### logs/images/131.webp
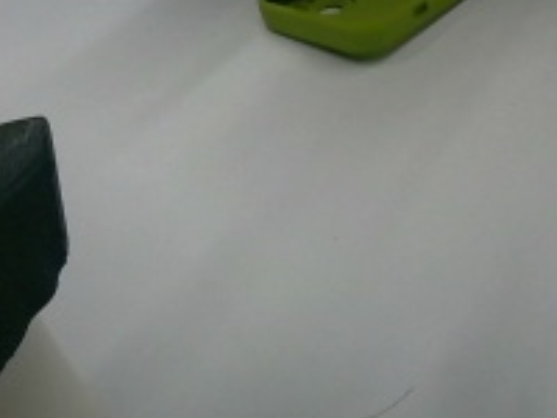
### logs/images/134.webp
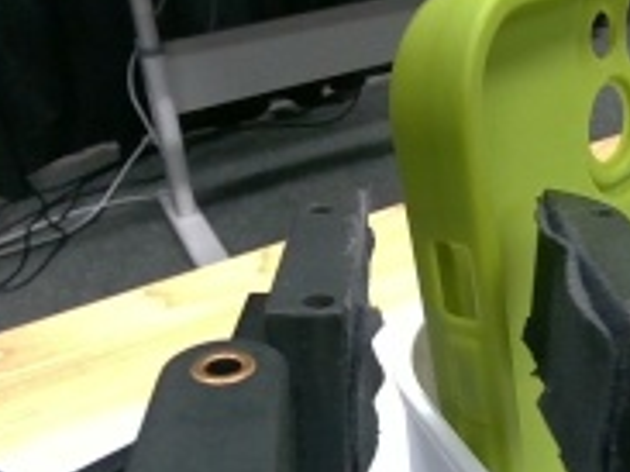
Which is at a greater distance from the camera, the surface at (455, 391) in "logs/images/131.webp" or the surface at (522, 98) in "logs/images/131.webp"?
The surface at (522, 98) in "logs/images/131.webp"
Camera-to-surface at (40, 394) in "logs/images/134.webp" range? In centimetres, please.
30.0 centimetres
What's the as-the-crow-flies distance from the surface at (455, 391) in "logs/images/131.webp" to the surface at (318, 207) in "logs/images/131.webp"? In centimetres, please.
7.6 centimetres
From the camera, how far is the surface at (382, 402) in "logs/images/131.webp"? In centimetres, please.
16.1 centimetres
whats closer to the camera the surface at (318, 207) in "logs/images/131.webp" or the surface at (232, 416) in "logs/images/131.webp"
The surface at (232, 416) in "logs/images/131.webp"
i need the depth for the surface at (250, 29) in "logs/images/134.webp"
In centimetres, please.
166.9 centimetres
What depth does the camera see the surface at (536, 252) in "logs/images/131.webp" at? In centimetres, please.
18.3 centimetres
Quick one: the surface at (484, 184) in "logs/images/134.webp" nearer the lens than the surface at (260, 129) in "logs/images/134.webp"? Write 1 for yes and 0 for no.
1
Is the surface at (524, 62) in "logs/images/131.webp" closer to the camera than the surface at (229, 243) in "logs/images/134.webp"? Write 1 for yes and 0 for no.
1
